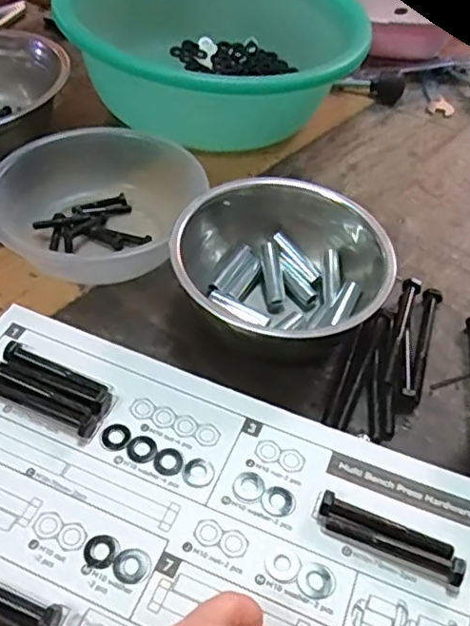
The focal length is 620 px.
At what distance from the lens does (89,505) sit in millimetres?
379

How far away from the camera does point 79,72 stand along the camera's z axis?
758mm

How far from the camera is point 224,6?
2.695 ft

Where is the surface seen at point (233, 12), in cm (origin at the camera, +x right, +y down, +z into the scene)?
(-0.2, -40.2, 83.1)

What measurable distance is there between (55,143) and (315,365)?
1.052ft

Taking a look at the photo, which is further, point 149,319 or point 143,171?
point 143,171

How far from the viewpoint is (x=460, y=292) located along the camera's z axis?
1.885 feet

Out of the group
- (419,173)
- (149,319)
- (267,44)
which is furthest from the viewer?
(267,44)

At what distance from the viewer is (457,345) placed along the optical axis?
0.529 meters

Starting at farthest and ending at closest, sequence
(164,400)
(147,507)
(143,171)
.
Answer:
(143,171)
(164,400)
(147,507)

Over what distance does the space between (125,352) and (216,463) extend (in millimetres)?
115

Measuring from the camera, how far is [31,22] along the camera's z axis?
100.0 cm

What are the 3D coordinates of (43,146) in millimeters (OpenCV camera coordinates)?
(-181, -158, 577)

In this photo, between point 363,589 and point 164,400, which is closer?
point 363,589

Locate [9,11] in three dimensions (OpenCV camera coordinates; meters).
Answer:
(-0.350, -0.466, 0.947)

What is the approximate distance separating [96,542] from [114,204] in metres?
0.356

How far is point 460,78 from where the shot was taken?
0.871m

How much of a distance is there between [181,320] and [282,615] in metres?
0.247

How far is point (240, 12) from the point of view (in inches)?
32.75

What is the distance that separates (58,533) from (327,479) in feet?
0.565

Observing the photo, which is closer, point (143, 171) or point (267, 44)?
point (143, 171)

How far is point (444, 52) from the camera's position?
867 mm
